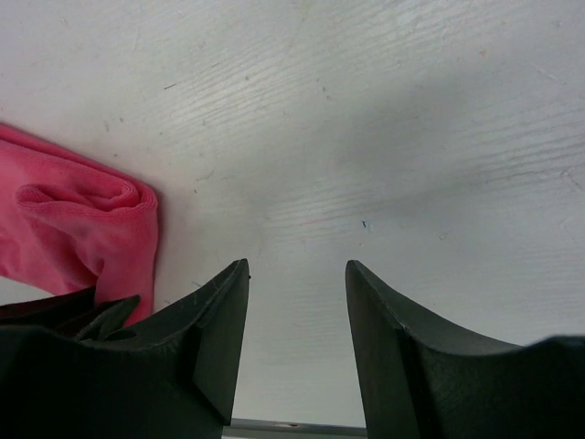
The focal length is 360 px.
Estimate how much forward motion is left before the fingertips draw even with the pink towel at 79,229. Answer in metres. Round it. Around 0.06 metres to go.
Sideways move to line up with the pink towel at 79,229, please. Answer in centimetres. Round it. For the pink towel at 79,229: 14 centimetres left.
